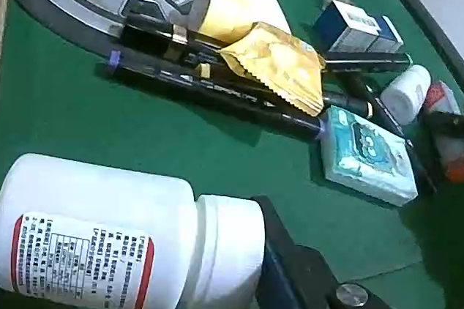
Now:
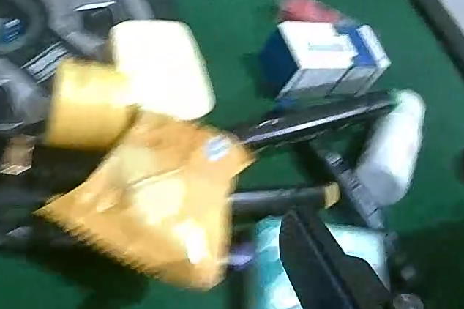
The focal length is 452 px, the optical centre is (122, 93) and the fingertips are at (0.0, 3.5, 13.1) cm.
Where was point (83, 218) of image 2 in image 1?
[240, 59]
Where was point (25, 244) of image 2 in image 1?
[189, 87]
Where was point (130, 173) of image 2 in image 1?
[266, 40]
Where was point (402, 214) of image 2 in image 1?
[413, 132]
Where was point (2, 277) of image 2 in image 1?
[171, 110]
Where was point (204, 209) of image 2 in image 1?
[310, 69]
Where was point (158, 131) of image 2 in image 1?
[275, 28]
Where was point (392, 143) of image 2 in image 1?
[408, 85]
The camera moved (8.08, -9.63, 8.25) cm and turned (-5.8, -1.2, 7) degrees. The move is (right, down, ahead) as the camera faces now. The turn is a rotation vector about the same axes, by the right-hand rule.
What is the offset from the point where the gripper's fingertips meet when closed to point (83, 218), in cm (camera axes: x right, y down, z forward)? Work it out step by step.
Same point in image 1: (240, 59)
Lens distortion: small
With the camera's turn undone = (240, 59) rotated by (5.8, 1.2, -7) degrees = (244, -3)
Parallax in y = -3 - 218 = -221 px
Pixels from centre = -3 - 93 = -96 px
Depth = (focal length * move down - pixels from centre * move ahead) / parallax = (452 * (-9.63) - (-96) * 8.25) / (-221) = (-4352.76 - (-792)) / (-221) = -3560.76 / (-221) = 16.1 cm
Right of the camera = (x - centre x) * depth / focal length = (83 - 122) * 16.1 / 452 = -1.4 cm
Down from the camera = (y - centre y) * depth / focal length = (218 - 93) * 16.1 / 452 = 4.5 cm
Offset = (right, down, depth) - fingertips = (-1.4, 4.5, 16.1) - (0.0, 3.5, 13.1) = (-1.4, 1.0, 3.0) cm
Between the fingers? no
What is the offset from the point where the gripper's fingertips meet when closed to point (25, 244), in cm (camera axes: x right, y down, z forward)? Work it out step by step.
Same point in image 1: (189, 87)
Lens distortion: large, but it has little effect on this depth
With the camera's turn undone = (189, 87) rotated by (5.8, 1.2, -7) degrees = (195, 32)
Parallax in y = 32 - 244 = -212 px
Pixels from centre = 32 - 93 = -61 px
Depth = (focal length * move down - pixels from centre * move ahead) / parallax = (452 * (-9.63) - (-61) * 8.25) / (-212) = (-4352.76 - (-503.25)) / (-212) = -3849.51 / (-212) = 18.2 cm
Right of the camera ≈ -4.1 cm
Down from the camera ≈ 6.4 cm
Offset = (right, down, depth) - fingertips = (-4.1, 6.4, 18.2) - (0.0, 3.5, 13.1) = (-4.1, 2.9, 5.1) cm
Between the fingers? no
